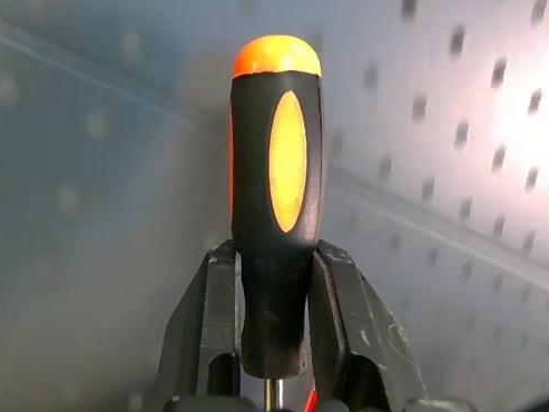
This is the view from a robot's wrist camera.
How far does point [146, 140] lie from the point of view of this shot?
I'd estimate 13.5 cm.
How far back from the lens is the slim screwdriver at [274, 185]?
Looks like 10.8 cm.
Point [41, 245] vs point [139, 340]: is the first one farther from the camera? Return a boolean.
False
